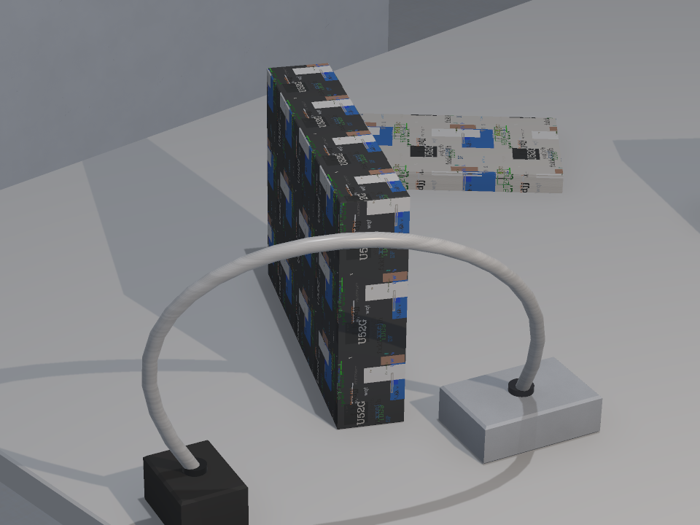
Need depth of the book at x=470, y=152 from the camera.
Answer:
About 205 cm
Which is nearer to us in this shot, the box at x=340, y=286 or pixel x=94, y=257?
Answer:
The box at x=340, y=286
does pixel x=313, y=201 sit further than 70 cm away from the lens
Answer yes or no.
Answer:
Yes
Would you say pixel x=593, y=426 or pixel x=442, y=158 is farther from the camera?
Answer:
Pixel x=442, y=158
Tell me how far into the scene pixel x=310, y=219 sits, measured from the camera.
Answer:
About 165 cm
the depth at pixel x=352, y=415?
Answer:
About 163 cm
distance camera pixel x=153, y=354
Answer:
About 143 cm
